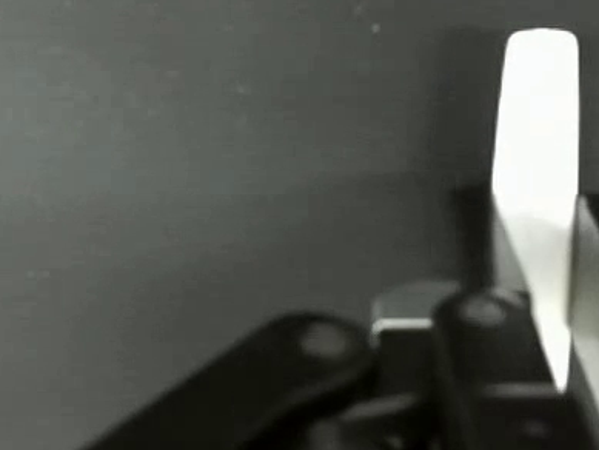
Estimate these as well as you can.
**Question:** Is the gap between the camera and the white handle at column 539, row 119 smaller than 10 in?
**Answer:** Yes

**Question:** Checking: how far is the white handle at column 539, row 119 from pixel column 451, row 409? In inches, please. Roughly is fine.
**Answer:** 3

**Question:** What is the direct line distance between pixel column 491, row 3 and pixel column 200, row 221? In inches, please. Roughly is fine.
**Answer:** 2

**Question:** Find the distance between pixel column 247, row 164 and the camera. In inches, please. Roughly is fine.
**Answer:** 7

